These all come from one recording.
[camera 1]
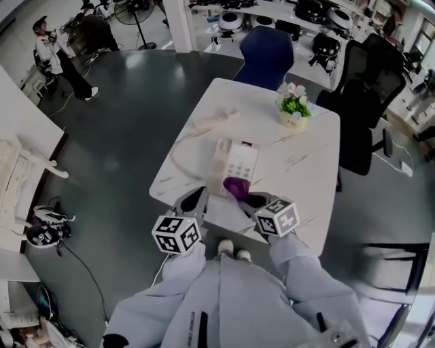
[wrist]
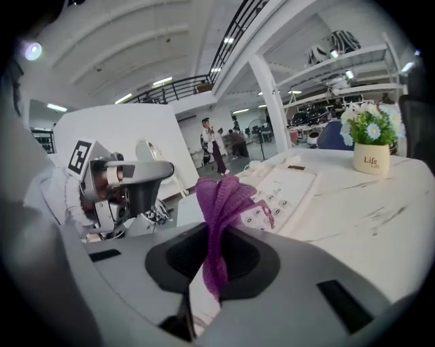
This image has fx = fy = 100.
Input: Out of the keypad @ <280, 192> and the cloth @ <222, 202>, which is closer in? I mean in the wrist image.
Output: The cloth.
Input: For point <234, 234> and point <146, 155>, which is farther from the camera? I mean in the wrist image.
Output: Point <146, 155>.
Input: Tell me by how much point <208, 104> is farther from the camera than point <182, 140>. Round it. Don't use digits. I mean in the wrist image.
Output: One hundred thirty-seven centimetres.
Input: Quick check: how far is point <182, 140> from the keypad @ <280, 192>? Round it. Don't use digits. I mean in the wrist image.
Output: Two hundred forty-one centimetres.
